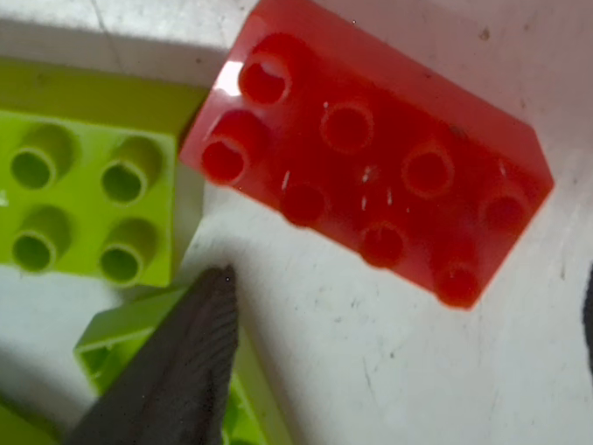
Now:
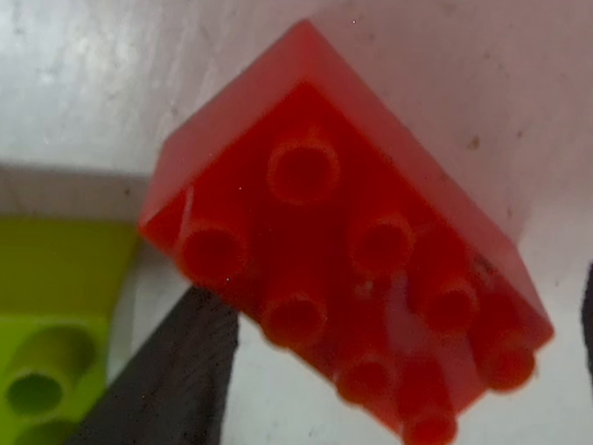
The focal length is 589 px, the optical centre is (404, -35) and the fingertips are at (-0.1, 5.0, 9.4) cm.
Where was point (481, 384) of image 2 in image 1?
[483, 232]
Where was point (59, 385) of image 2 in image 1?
[140, 180]
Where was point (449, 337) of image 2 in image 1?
[451, 202]
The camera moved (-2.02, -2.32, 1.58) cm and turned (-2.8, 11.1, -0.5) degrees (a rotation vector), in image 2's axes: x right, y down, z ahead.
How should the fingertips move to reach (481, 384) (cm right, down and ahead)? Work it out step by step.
In image 1: (483, 232)
Lens distortion: small
Corrected for the turn = (483, 232) rotated by (2.8, -11.1, 0.5) degrees = (366, 197)
Parallax in y = 197 − 384 = -187 px
Pixels from centre = 197 − (-35) = 232 px
Depth = (focal length × move down − pixels from centre × move ahead) ÷ parallax = (589 × (-2.32) − 232 × 1.58) ÷ (-187) = (-1366.48 − 366.56) ÷ (-187) = -1733.04 ÷ (-187) = 9.3 cm
Right of the camera ≈ 1.2 cm
Down from the camera ≈ 6.2 cm
From the fingertips = (right, down, depth) − fingertips = (1.2, 6.2, 9.3) − (-0.1, 5.0, 9.4) = (1.3, 1.2, -0.1) cm
Between the fingers? yes
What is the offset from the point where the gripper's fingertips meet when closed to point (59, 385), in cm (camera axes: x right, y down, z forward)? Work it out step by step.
In image 1: (140, 180)
Lens distortion: small
Corrected for the turn = (140, 180) rotated by (2.8, -11.1, 0.5) degrees = (-8, 168)
Parallax in y = 168 − 385 = -217 px
Pixels from centre = 168 − (-35) = 203 px
Depth = (focal length × move down − pixels from centre × move ahead) ÷ parallax = (589 × (-2.32) − 203 × 1.58) ÷ (-217) = (-1366.48 − 320.74) ÷ (-217) = -1687.22 ÷ (-217) = 7.8 cm
Right of the camera ≈ -4.6 cm
Down from the camera ≈ 5.2 cm
From the fingertips = (right, down, depth) − fingertips = (-4.6, 5.2, 7.8) − (-0.1, 5.0, 9.4) = (-4.5, 0.2, -1.6) cm
Between the fingers? maybe
